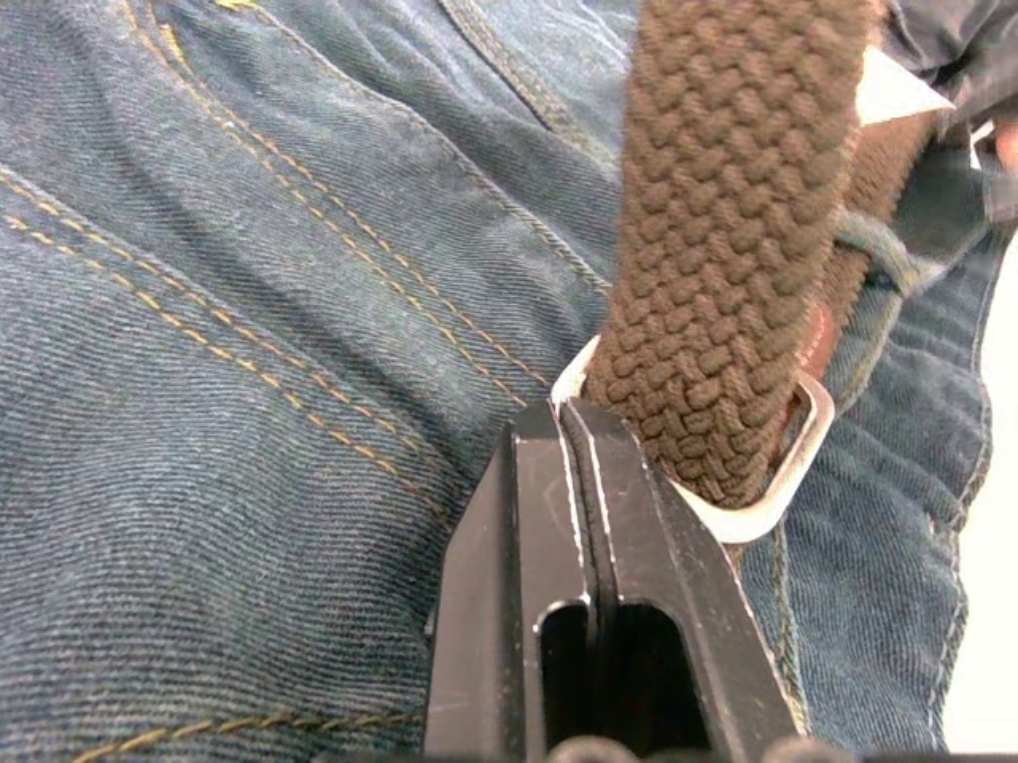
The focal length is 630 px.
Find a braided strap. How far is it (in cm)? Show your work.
Position in the image: (724, 240)
Edges: (619, 227), (828, 257)
Span in pixels = √((828 - 619)² + (257 - 227)²) = 211 px
Actual span ≈ 2.7 cm
Depth = focal length × actual span / span in pixels = 630 × 2.7 / 211 = 8.1 cm
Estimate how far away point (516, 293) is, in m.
0.121
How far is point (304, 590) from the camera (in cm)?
8.0
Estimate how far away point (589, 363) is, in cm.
9.0
